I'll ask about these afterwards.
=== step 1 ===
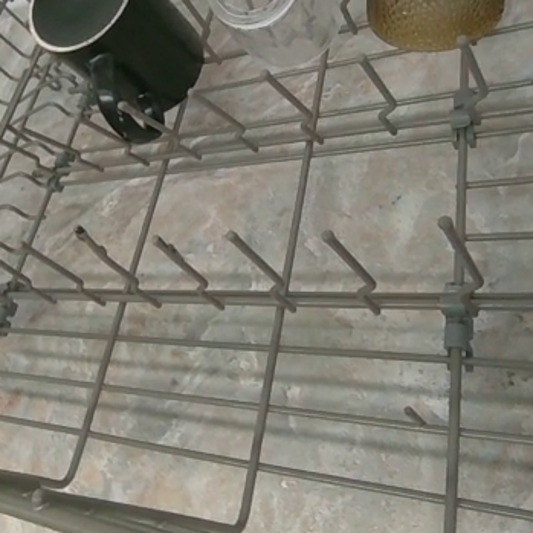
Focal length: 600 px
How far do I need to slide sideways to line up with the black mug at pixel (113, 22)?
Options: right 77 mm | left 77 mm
left 77 mm
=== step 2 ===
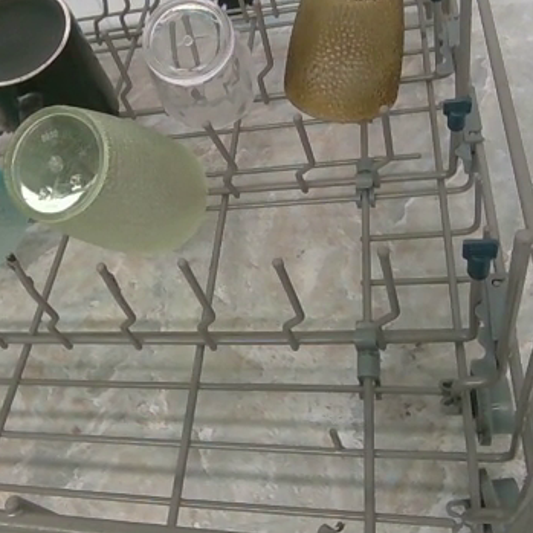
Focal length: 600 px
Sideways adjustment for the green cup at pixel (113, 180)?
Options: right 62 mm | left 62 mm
left 62 mm
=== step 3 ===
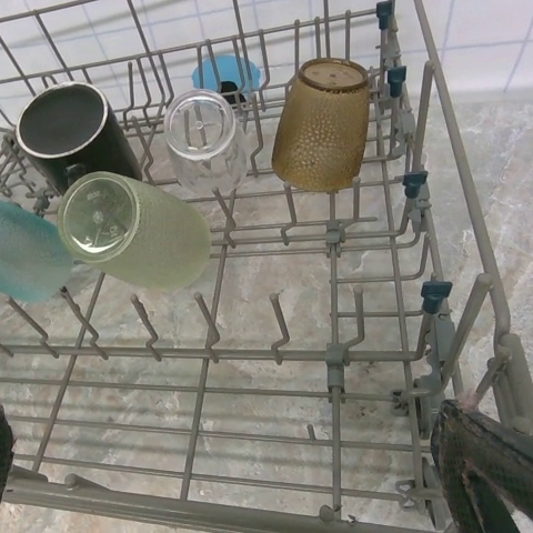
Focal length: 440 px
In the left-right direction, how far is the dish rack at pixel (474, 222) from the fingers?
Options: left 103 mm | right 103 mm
right 103 mm
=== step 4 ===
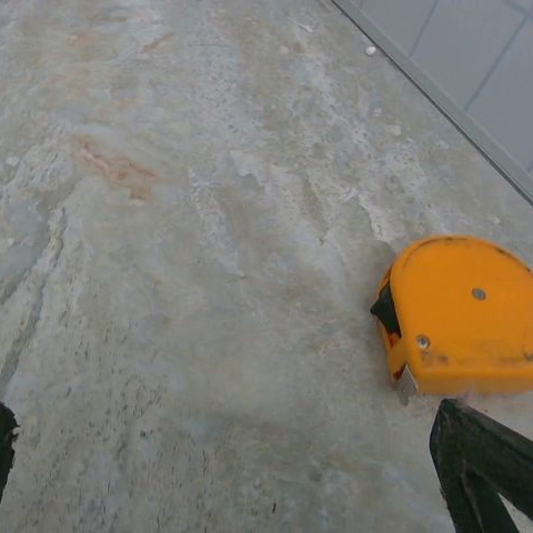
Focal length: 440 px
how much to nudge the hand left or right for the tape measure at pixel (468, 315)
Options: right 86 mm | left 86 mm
right 86 mm
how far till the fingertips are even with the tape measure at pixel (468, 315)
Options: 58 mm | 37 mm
58 mm
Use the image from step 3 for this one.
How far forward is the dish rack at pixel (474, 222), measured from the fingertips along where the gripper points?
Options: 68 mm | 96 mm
96 mm
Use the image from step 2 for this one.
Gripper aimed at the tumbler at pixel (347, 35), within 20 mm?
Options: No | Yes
No
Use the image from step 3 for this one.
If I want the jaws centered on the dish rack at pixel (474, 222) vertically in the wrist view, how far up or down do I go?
Up 13 mm
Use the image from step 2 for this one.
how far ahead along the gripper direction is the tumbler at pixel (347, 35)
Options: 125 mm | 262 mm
262 mm
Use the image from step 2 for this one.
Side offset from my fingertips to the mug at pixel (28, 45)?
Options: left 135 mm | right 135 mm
left 135 mm
